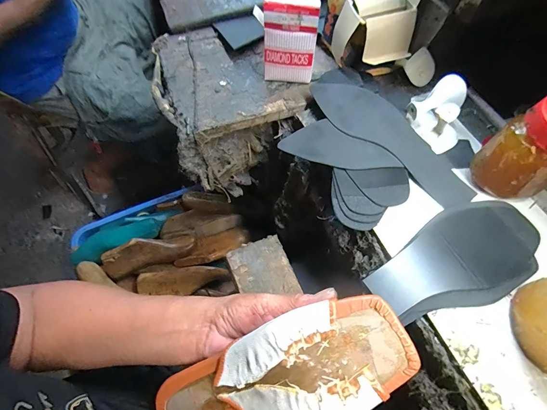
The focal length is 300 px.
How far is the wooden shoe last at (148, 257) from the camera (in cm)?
74.5
